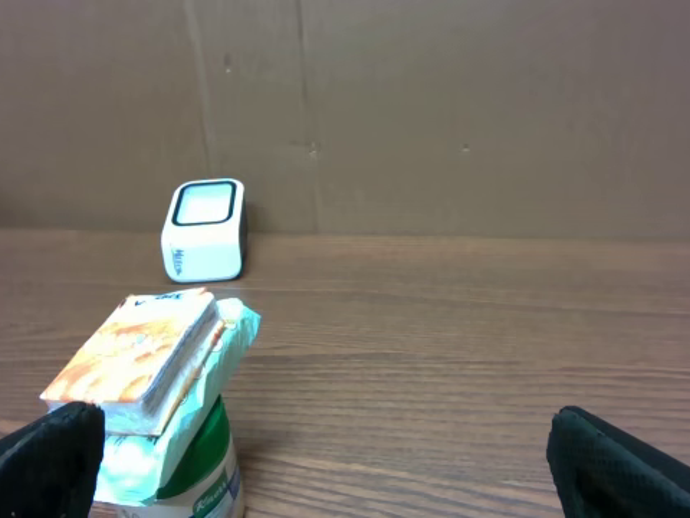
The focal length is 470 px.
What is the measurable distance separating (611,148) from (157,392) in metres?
0.548

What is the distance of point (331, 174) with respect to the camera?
0.618m

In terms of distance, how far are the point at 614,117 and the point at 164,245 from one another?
52.2cm

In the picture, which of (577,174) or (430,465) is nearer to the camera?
(430,465)

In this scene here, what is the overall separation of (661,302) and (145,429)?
0.470 metres

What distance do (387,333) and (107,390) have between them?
0.919ft

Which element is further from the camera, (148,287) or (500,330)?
(148,287)

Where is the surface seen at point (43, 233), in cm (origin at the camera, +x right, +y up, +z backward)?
(-47.8, 4.0, -71.8)

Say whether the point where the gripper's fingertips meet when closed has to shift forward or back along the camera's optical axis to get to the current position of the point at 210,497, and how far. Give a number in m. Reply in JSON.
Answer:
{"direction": "forward", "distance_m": 0.140}

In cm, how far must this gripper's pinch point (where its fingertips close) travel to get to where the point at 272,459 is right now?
24.2

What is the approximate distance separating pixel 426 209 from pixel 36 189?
61.0 cm

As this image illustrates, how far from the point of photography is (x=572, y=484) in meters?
0.087

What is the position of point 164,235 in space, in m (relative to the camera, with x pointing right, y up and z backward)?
(-0.205, 0.027, -0.522)

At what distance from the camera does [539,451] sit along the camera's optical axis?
12.13 inches

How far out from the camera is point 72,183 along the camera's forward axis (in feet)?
2.310

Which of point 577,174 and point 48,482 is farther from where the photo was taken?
point 577,174

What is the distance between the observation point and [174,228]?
527mm

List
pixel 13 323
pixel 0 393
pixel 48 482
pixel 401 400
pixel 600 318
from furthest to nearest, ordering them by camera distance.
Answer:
pixel 13 323, pixel 600 318, pixel 0 393, pixel 401 400, pixel 48 482

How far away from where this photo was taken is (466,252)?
574 millimetres

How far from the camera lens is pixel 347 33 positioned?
1.762ft

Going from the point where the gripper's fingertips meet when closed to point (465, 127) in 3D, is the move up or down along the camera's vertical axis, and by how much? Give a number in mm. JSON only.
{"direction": "up", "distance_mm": 191}

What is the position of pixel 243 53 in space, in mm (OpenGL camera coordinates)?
(-125, 253, -568)

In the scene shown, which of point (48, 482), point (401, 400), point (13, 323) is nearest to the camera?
point (48, 482)

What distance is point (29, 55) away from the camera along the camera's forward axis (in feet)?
2.047

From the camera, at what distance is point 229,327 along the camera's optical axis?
0.836ft

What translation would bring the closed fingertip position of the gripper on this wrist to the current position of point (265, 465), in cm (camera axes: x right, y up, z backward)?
(-4.9, -10.2, -21.1)

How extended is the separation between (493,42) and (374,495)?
46.8 centimetres
